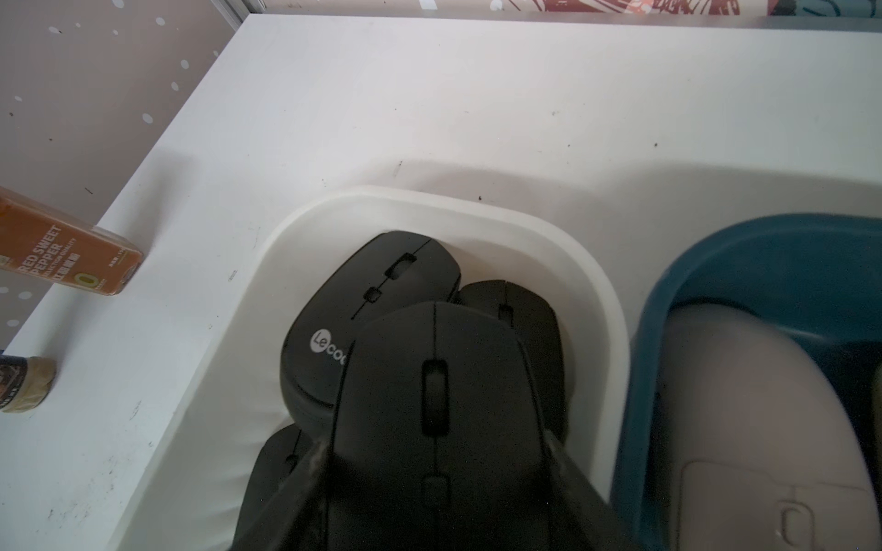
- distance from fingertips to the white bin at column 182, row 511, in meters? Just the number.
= 0.132
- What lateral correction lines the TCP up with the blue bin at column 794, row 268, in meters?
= 0.125 right
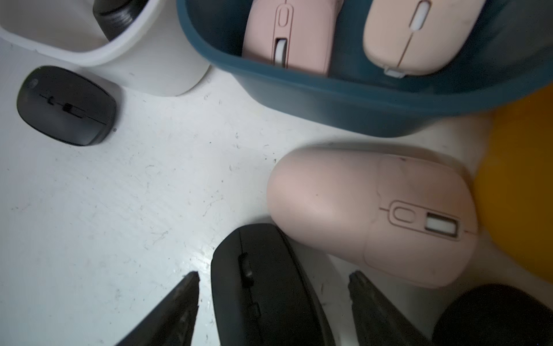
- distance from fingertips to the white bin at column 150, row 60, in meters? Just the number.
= 0.139
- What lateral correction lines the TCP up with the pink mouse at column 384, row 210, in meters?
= 0.049 right
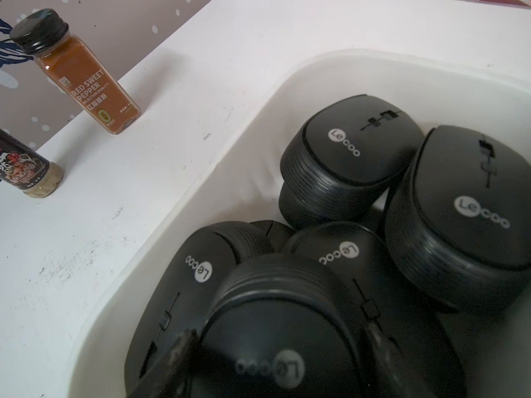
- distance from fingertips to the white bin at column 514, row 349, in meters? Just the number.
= 0.085
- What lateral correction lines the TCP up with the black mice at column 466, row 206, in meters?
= 0.079 right
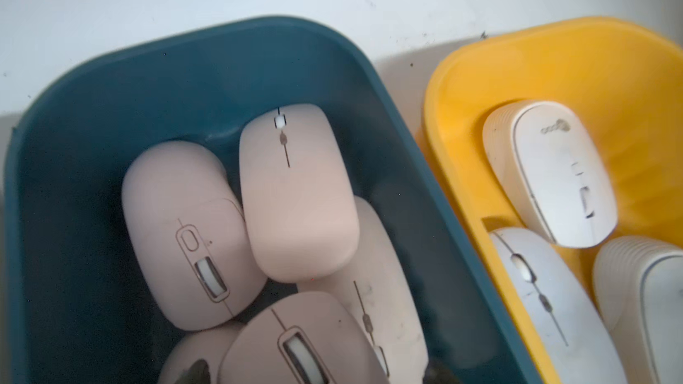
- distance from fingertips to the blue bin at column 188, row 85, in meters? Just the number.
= 0.141
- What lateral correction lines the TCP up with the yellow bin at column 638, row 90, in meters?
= 0.197 right
